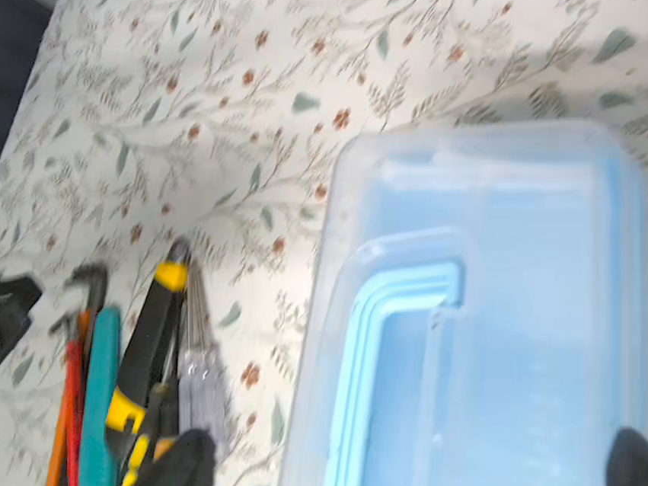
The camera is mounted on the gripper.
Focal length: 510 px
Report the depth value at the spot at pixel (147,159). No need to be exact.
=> 55 cm
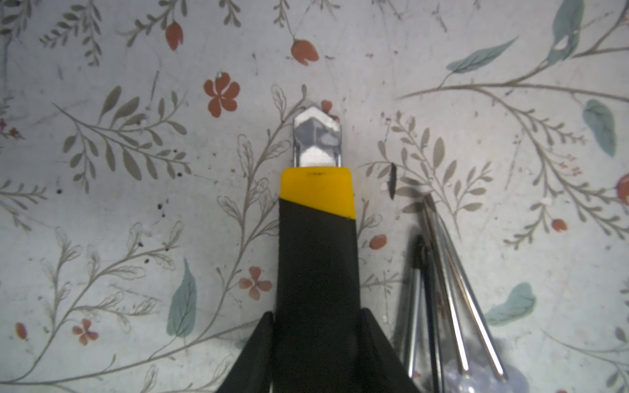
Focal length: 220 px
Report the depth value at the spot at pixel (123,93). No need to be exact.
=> 10 cm
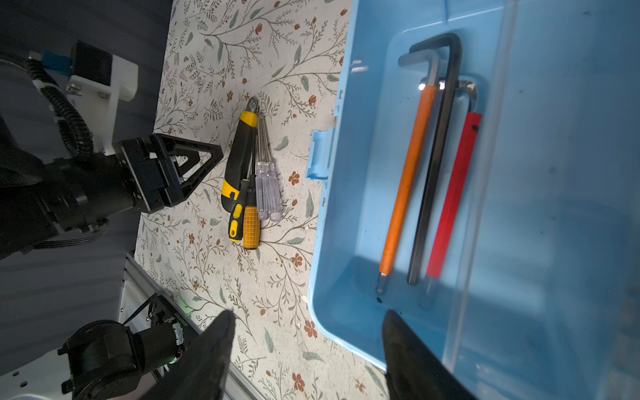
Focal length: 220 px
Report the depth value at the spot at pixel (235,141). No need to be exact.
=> 34 cm
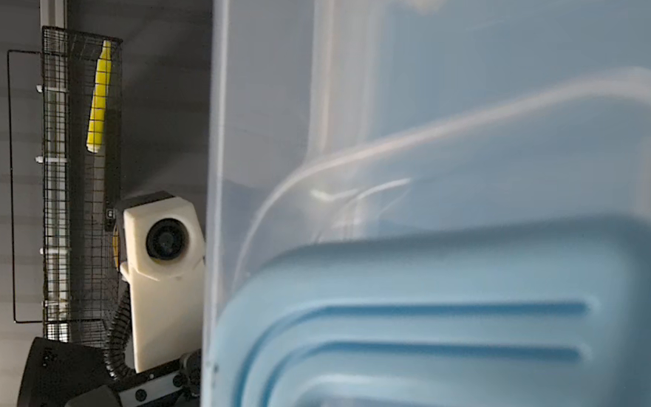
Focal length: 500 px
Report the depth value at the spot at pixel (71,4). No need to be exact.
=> 69 cm
